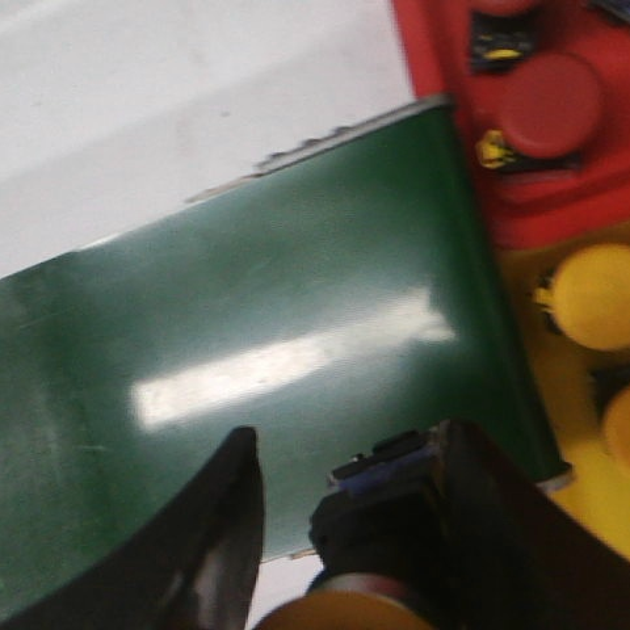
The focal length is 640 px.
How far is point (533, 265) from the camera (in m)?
0.292
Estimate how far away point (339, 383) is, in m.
0.253
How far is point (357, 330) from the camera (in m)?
0.252
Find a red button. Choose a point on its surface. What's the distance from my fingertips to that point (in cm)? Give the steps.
Where the fingertips would meet: pixel (368, 477), depth ~ 11.7 cm
Red button: pixel (549, 108), depth ~ 22.9 cm
Forward = object depth - fingertip depth = 22.9 - 11.7 = 11.2 cm
Right of the fingertips ~ 6.7 cm
Down from the fingertips ~ -10.0 cm
Straight-line distance = sqrt(forward**2 + right**2 + down**2) = sqrt(11.2**2 + 6.7**2 + (-10.0)**2) = 16.4 cm
